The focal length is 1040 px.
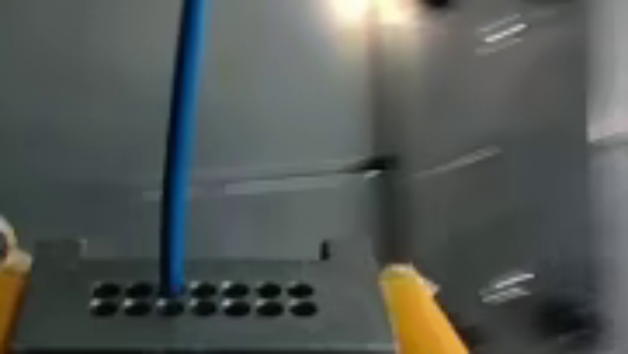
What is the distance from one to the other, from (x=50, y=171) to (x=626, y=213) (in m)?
0.138

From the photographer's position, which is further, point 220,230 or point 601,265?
point 601,265

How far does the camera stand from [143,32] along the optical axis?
0.728 feet

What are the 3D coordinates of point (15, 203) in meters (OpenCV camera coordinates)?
(-0.065, 0.006, 0.221)

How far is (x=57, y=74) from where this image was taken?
0.218 meters

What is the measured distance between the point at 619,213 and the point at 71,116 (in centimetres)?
13.3

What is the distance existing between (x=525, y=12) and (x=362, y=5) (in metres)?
0.037

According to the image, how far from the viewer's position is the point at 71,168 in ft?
0.732

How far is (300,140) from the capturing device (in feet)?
0.775

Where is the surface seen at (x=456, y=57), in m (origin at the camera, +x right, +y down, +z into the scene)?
(0.031, -0.027, 0.238)

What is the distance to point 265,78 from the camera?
9.10 inches

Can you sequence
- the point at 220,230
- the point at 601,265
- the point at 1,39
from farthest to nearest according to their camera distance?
the point at 601,265 > the point at 220,230 > the point at 1,39

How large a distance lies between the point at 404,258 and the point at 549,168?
3.9cm

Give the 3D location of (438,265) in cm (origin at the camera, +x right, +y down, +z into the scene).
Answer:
(2.8, 2.0, 24.7)

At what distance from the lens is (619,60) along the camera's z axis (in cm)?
25.4

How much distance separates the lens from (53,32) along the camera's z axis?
0.710 feet

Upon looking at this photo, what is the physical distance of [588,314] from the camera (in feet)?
0.848

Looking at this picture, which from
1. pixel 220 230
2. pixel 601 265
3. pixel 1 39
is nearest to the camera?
pixel 1 39

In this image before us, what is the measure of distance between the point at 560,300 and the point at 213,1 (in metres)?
0.108

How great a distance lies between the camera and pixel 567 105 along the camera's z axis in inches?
9.71

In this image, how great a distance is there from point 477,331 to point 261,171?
64 mm

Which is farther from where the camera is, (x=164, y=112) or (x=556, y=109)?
(x=556, y=109)

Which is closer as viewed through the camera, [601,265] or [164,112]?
[164,112]
